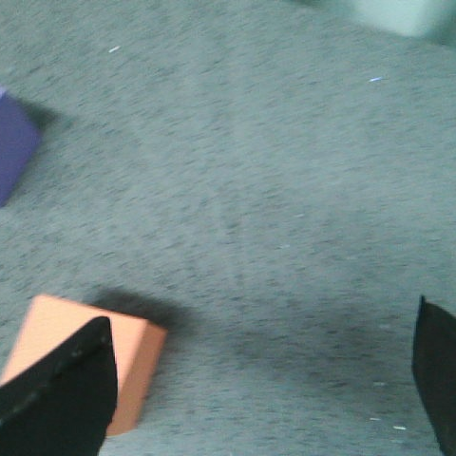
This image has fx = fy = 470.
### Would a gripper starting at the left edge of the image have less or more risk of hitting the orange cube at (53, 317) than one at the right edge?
more

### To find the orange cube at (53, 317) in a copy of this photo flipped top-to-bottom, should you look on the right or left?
left

